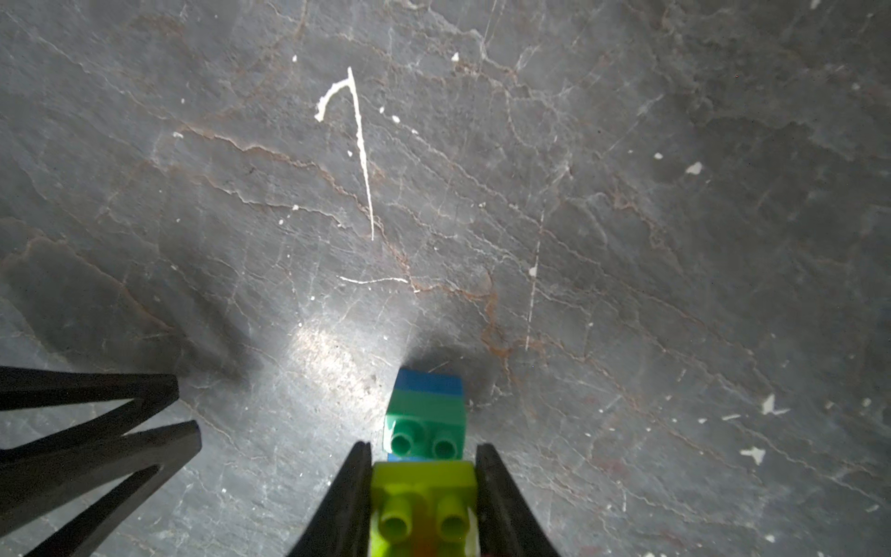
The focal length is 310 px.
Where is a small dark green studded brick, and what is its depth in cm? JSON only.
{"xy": [425, 424], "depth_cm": 11.6}
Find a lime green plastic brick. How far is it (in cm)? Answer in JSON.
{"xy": [423, 501], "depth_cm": 7.9}
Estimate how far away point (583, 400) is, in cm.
14.8
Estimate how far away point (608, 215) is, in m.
0.134
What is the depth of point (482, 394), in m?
0.150
